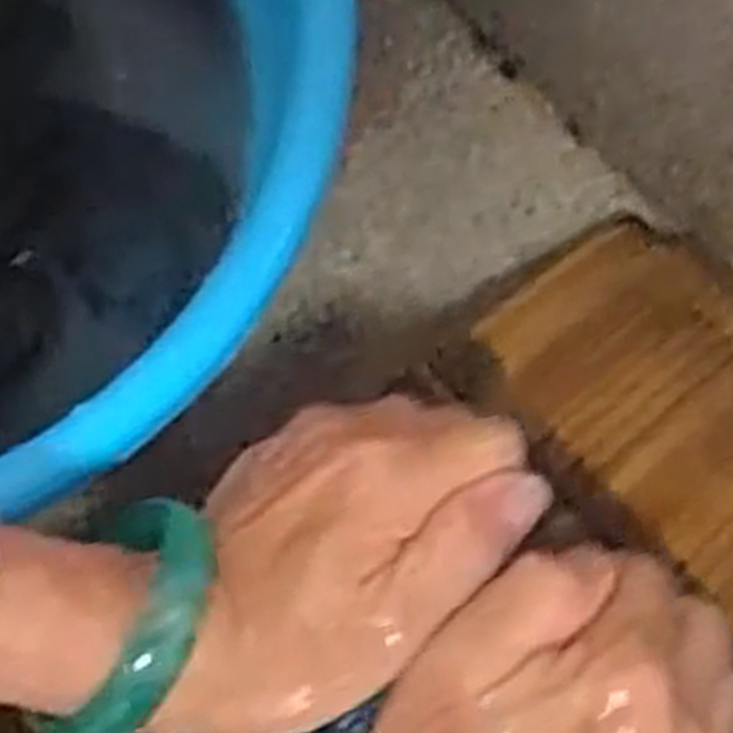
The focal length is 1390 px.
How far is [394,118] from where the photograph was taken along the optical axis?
22.04 inches

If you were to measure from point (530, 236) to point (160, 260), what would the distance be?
0.488 ft

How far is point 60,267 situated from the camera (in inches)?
18.56

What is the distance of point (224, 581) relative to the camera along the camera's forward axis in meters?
0.323

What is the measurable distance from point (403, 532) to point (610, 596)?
0.178 feet

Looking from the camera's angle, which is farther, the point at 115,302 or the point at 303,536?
the point at 115,302

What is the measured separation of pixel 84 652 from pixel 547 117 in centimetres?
32.3

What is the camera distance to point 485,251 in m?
0.538

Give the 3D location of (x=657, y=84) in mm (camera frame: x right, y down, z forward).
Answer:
(102, -99, 488)

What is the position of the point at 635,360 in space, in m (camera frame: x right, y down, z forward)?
(0.096, -0.002, 0.489)

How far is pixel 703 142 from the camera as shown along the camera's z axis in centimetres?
48.5

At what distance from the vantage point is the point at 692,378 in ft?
1.613

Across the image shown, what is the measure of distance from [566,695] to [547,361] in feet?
0.589

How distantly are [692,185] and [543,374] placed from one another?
96 millimetres

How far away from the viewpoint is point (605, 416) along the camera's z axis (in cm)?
47.1

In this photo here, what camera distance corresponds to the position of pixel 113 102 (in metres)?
0.498

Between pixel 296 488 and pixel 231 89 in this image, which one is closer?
pixel 296 488

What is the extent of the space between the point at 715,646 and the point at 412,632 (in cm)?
9.0

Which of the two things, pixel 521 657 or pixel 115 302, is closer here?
pixel 521 657

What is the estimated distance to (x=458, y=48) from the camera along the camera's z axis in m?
0.565

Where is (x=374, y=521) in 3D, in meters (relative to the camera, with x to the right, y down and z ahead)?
(0.002, 0.036, 0.325)
